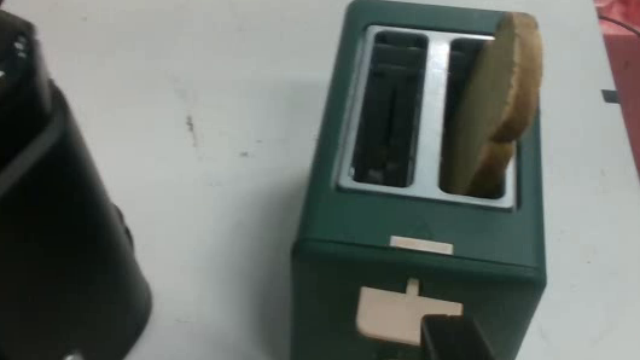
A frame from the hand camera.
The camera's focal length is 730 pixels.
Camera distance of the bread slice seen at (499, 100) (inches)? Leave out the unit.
15.0
